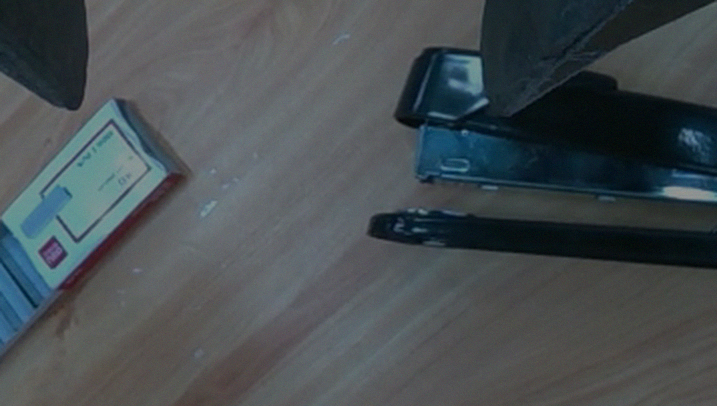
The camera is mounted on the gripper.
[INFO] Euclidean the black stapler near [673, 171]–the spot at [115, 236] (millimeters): 196
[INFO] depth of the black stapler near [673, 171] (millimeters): 260
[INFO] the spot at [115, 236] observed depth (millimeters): 324
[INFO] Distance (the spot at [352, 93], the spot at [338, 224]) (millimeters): 47
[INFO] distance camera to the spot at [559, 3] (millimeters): 109
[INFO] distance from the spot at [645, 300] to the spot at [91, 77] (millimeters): 220
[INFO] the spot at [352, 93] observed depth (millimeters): 310
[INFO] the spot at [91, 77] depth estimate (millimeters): 339
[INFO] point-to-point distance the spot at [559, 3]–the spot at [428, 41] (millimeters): 197
